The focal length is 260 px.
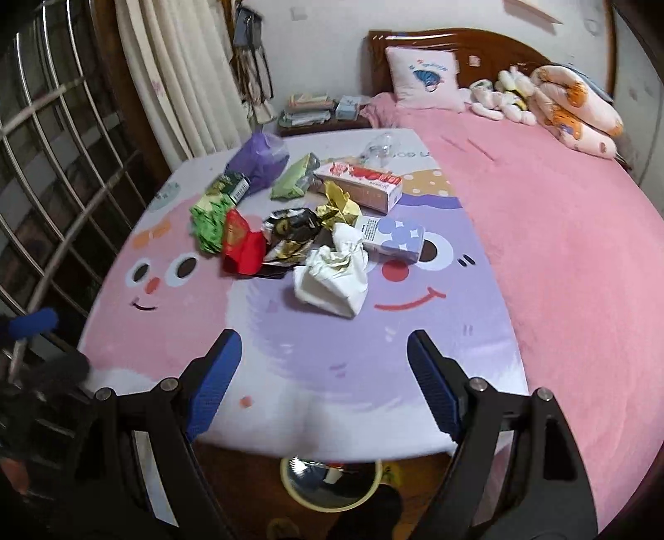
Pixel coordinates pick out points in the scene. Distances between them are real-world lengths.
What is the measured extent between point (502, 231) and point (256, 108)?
1127 mm

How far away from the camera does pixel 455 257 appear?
0.30 meters

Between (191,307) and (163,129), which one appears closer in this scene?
(191,307)

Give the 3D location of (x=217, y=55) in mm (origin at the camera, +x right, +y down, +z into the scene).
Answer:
(-418, -789, 673)

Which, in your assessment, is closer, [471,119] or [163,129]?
[163,129]

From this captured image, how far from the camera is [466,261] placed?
0.30m

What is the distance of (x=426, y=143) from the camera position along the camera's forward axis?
2.529 ft

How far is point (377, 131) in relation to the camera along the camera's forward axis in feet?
1.91

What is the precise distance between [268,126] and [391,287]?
1.40 meters

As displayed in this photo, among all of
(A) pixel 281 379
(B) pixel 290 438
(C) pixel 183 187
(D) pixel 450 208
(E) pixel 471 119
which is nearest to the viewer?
(B) pixel 290 438

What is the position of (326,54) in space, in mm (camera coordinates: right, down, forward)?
(3, -1165, 1098)

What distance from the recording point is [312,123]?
1136 mm

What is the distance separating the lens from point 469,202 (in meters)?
0.57

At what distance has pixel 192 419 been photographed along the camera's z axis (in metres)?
0.06

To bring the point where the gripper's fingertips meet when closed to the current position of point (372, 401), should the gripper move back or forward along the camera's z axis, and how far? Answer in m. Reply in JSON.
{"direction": "forward", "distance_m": 0.084}

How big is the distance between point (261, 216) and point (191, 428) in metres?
0.38

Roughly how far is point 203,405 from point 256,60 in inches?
52.95

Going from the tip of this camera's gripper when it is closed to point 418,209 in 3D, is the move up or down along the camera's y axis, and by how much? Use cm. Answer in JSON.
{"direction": "up", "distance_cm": 11.5}

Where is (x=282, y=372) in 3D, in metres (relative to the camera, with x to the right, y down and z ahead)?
(-0.045, 0.116, 0.244)

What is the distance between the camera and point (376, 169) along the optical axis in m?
0.47

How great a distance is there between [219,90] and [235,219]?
2.551ft

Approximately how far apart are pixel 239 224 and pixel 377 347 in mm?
245

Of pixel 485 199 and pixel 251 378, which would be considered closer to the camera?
pixel 251 378

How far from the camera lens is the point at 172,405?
64 mm

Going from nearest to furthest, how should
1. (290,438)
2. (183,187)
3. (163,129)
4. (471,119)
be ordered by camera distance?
1. (290,438)
2. (183,187)
3. (163,129)
4. (471,119)

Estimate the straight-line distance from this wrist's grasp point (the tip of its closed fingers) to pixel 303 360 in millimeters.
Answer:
141

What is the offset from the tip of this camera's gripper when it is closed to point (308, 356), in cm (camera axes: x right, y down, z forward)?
(-1.9, 6.4, 12.3)
